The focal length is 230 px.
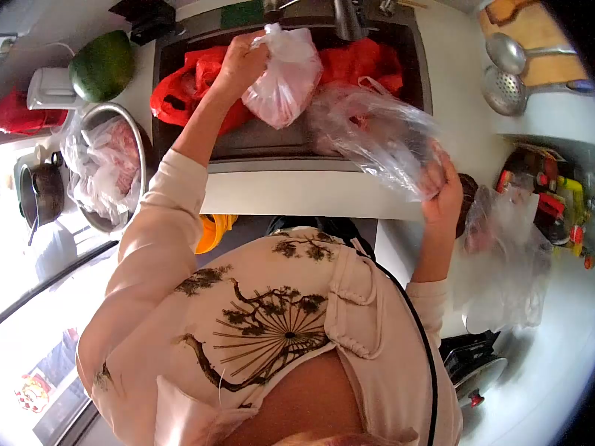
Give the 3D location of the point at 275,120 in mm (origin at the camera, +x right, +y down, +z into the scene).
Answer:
(-38, -193, 397)

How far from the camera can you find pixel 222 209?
1002 millimetres

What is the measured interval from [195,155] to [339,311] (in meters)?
0.27

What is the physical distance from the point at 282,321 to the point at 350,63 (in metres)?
0.55

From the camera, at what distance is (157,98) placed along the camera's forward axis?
1.067 ft

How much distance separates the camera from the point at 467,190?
1.324ft

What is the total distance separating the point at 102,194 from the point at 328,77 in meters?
0.62

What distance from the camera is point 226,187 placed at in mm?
1006

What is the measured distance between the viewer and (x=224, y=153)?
57.4 cm

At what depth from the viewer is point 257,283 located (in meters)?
0.21

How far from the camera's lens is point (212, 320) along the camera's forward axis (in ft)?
0.54

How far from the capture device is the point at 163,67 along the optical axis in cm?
41.8

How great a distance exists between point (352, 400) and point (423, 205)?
11.71 inches

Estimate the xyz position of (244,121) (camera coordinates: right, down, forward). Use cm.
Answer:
(-13.6, -27.4, 55.5)

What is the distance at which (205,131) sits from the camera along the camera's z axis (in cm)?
27.5

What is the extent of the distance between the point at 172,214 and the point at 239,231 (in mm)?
955

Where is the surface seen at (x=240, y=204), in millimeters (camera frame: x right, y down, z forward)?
(-260, -86, 1011)
